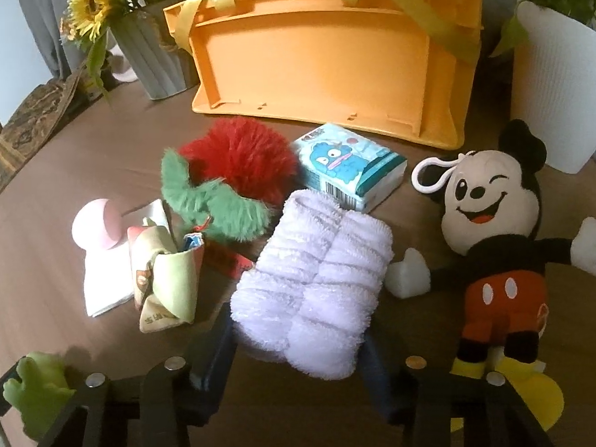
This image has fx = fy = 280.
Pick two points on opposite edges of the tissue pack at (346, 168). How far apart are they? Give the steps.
Real size ≈ 7.4 cm
Opposite edges: (293, 144), (393, 190)
Size in pixels = √((393 - 293)² + (190 - 144)²) = 110 px
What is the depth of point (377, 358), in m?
0.080
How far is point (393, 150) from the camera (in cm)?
20.8
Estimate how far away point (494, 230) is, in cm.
10.9
